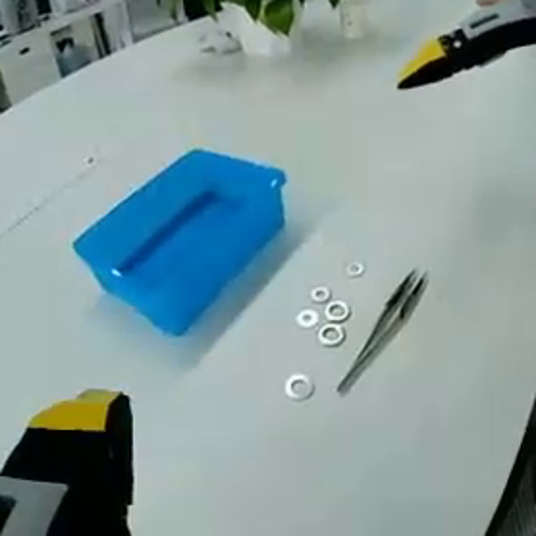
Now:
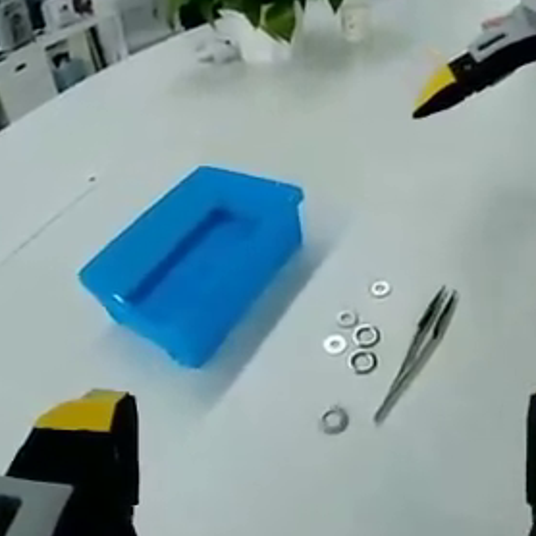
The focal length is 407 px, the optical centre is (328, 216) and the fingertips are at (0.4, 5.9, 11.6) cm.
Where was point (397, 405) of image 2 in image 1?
[361, 378]
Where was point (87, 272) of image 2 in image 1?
[81, 243]
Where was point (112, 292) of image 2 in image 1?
[105, 263]
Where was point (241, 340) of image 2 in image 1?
[221, 311]
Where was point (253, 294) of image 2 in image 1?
[235, 269]
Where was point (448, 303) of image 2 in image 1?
[417, 285]
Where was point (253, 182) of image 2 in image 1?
[242, 165]
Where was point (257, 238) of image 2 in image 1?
[242, 218]
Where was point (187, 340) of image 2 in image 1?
[172, 310]
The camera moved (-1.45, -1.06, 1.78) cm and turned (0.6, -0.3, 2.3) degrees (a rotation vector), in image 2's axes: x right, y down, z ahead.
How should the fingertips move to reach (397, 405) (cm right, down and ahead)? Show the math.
Match in image 1: (361, 378)
Lens distortion: too large to triangulate
Estimated depth ~ 23.5 cm
Right of the camera ~ 4.4 cm
Down from the camera ~ 12.0 cm
Offset = (right, down, depth) - fingertips = (4.4, 12.0, 23.5) - (0.4, 5.9, 11.6) = (4.0, 6.1, 11.9) cm
Between the fingers? no
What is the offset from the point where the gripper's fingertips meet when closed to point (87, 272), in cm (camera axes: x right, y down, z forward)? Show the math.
Match in image 1: (81, 243)
Lens distortion: too large to triangulate
Estimated depth ~ 28.3 cm
Right of the camera ~ -19.3 cm
Down from the camera ~ 4.6 cm
Offset = (right, down, depth) - fingertips = (-19.3, 4.6, 28.3) - (0.4, 5.9, 11.6) = (-19.7, -1.3, 16.7) cm
Between the fingers? no
